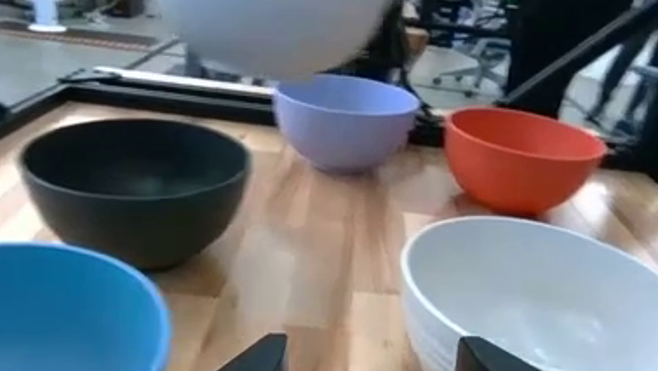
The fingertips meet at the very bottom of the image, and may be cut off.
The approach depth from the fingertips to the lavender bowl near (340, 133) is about 437mm.
